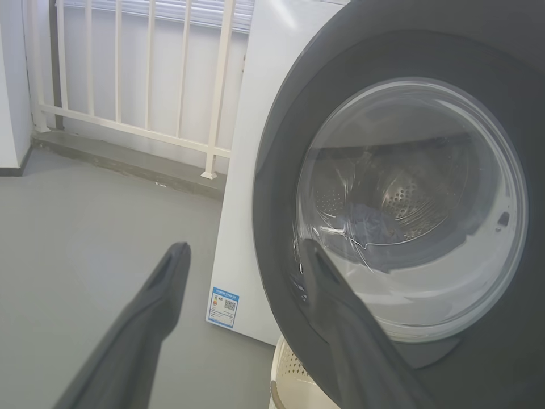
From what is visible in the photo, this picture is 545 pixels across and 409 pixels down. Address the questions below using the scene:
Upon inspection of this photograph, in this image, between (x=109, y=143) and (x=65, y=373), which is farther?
(x=109, y=143)

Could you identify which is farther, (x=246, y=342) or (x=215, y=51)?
(x=215, y=51)

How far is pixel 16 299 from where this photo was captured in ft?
2.025

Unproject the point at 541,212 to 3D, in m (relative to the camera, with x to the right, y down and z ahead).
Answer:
(0.390, 0.012, 0.411)

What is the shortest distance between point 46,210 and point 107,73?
707 mm

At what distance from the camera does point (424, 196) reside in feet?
1.683

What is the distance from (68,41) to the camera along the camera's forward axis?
4.024ft

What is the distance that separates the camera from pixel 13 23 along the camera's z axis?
3.396ft

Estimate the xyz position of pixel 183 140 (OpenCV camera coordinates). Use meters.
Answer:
(-0.431, -0.310, 1.306)

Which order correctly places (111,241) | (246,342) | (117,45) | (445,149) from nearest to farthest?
1. (445,149)
2. (246,342)
3. (111,241)
4. (117,45)

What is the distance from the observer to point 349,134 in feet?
1.548

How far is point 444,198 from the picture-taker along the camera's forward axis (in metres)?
0.505

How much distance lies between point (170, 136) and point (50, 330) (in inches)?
37.90

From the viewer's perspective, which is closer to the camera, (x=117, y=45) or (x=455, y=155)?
(x=455, y=155)

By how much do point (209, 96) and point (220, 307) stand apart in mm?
927

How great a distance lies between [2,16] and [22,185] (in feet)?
2.263

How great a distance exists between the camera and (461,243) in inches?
20.04

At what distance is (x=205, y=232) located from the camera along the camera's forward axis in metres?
1.084

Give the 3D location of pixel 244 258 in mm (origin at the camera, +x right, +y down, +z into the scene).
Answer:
(-60, 114, 586)

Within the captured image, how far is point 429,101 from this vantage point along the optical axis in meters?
0.424

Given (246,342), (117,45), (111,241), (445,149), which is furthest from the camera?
(117,45)

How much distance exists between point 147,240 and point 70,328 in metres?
0.397

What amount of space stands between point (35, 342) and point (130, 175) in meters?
0.990
